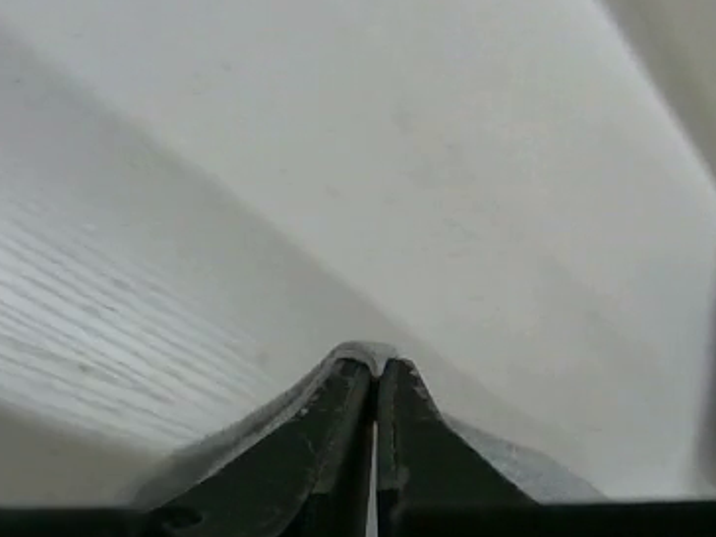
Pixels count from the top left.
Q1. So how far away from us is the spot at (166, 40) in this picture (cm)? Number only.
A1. 30.9

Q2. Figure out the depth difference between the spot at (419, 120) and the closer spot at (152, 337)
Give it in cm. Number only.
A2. 11.6

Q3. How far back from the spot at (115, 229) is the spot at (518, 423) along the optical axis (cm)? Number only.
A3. 17.7

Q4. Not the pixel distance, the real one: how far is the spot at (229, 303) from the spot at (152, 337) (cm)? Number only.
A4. 3.8

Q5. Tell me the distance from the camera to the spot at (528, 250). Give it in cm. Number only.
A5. 48.2

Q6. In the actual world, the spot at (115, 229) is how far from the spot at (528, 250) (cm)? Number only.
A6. 27.6

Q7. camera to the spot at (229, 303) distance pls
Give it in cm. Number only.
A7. 32.4

